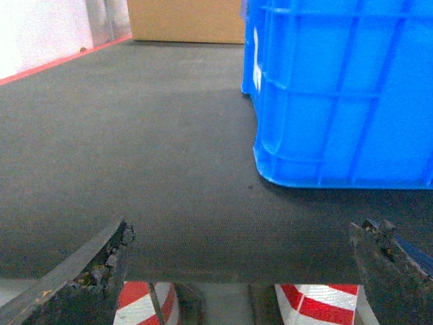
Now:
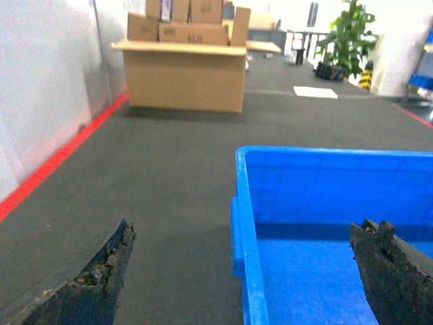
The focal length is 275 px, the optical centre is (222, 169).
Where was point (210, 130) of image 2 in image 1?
[214, 52]
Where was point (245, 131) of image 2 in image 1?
hidden
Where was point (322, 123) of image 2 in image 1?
hidden
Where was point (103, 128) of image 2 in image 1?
[104, 51]
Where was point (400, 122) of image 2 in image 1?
hidden
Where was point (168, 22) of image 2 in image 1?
out of view
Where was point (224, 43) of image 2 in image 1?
out of view
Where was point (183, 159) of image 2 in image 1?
[186, 65]
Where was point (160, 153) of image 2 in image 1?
[162, 62]
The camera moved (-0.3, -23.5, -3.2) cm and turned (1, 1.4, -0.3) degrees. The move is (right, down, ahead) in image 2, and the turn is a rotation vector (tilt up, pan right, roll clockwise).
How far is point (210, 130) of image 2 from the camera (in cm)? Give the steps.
Same point in image 1: (214, 52)
Lens distortion: small
Corrected for the turn = (214, 52) rotated by (-1, -1.4, 0.3) degrees = (208, 57)
Disparity in y = 57 - 130 = -73 px
Pixels from centre = 57 - 169 = -112 px
Depth = (focal length * move down - pixels from centre * move ahead) / disparity = (275 * (-23.5) - (-112) * (-3.2)) / (-73) = (-6462.5 - 358.4) / (-73) = -6820.9 / (-73) = 93.4 cm
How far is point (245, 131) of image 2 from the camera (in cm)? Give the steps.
Same point in image 1: hidden, so can't triangulate
Estimated depth ≈ 94.2 cm
